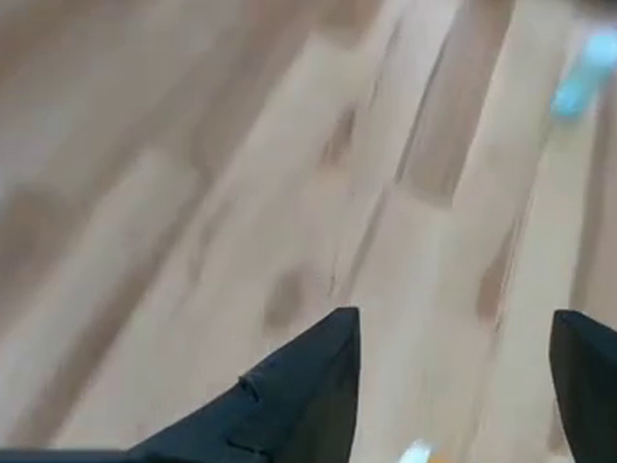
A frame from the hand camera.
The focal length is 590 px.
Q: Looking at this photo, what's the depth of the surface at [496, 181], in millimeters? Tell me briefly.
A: The surface at [496, 181] appears at a camera distance of 374 mm.
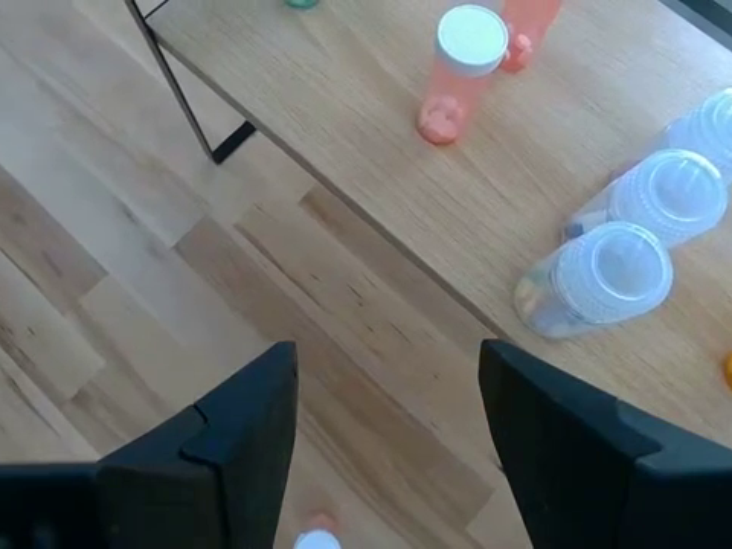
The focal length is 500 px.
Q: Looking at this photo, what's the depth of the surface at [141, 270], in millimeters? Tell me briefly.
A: The surface at [141, 270] appears at a camera distance of 360 mm.
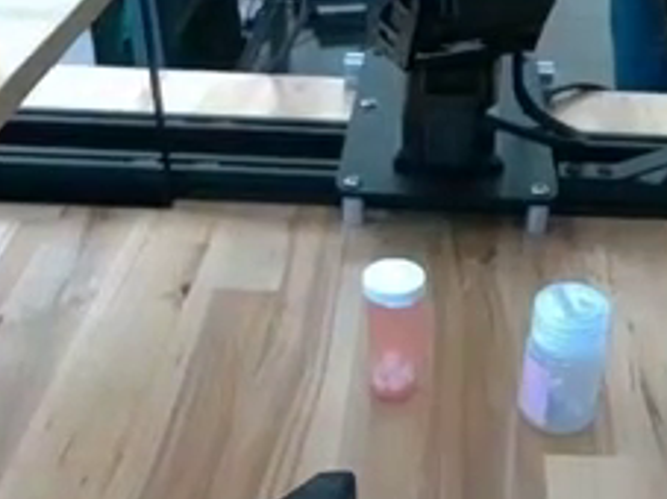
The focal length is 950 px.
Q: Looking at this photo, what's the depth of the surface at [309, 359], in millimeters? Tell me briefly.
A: The surface at [309, 359] appears at a camera distance of 455 mm.
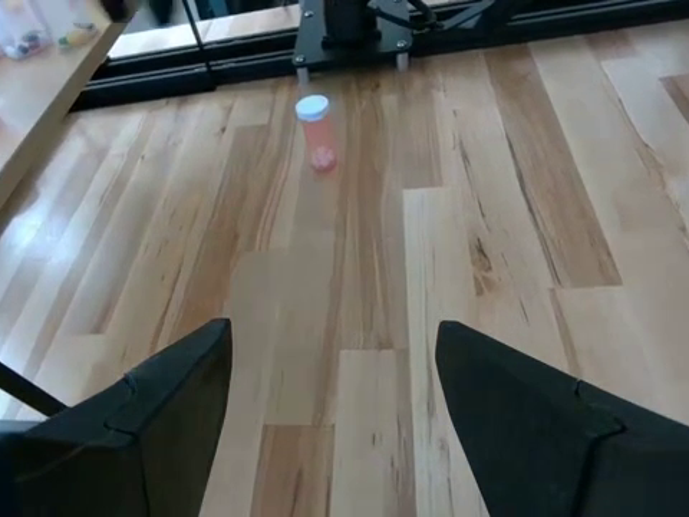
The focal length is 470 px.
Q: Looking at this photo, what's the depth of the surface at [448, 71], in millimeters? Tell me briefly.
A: The surface at [448, 71] appears at a camera distance of 479 mm.
